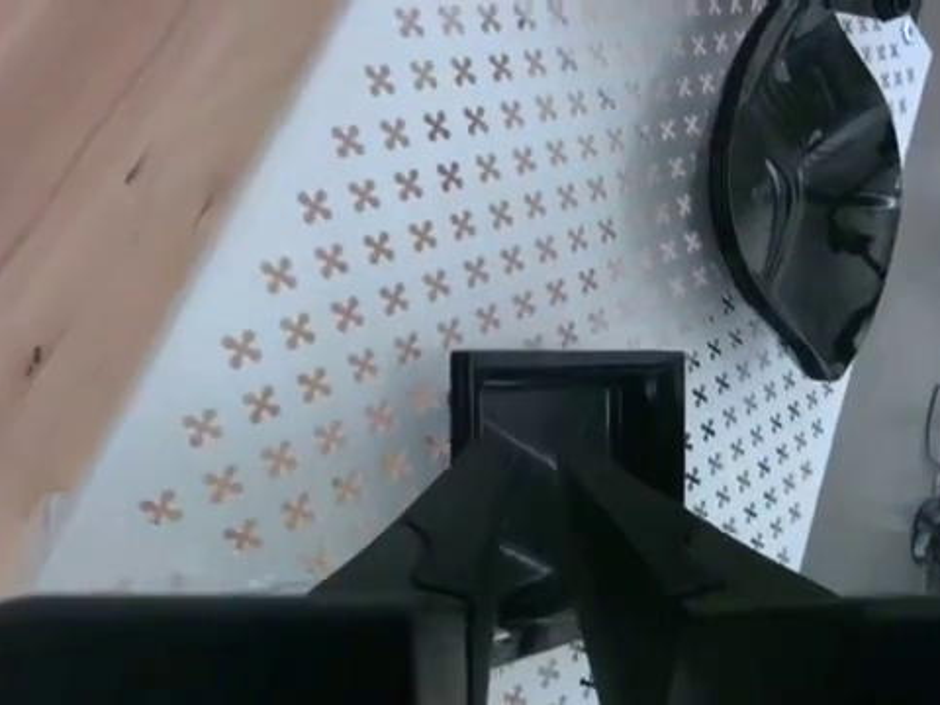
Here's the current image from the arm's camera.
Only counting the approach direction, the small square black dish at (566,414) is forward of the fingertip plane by 2.1 centimeters.
